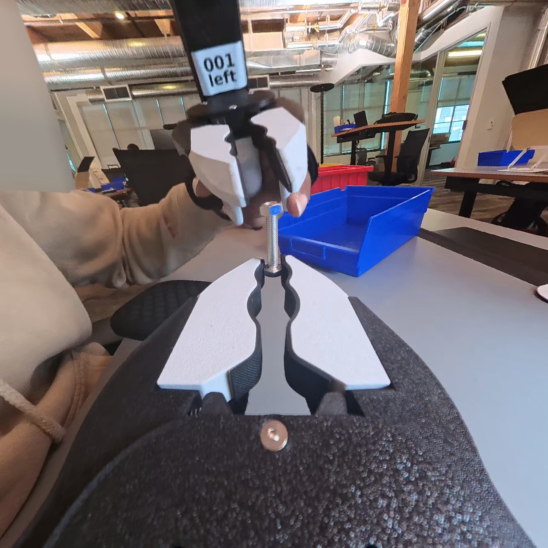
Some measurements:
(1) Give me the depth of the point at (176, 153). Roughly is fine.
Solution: about 1.3 m
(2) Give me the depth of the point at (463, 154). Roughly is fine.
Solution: about 4.1 m
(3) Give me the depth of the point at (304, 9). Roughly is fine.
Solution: about 3.6 m
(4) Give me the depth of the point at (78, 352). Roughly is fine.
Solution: about 0.3 m
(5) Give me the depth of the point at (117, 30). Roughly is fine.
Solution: about 3.8 m
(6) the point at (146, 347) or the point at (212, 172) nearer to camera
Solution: the point at (146, 347)
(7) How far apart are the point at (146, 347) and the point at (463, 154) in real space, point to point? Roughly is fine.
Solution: about 5.7 m
